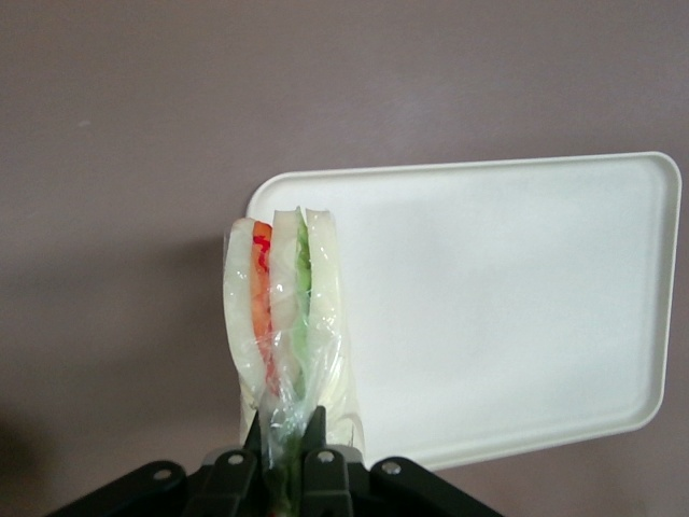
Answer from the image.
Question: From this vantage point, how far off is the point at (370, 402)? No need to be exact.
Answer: Depth: 358 mm.

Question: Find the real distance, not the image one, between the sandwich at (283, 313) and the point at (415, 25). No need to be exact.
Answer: roughly 272 mm

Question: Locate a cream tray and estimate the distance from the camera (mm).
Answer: (506, 302), 370 mm

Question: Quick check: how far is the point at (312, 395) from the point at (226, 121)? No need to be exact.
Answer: It comes to 232 mm.

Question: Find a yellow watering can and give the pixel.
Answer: No yellow watering can in view, so I can't say.

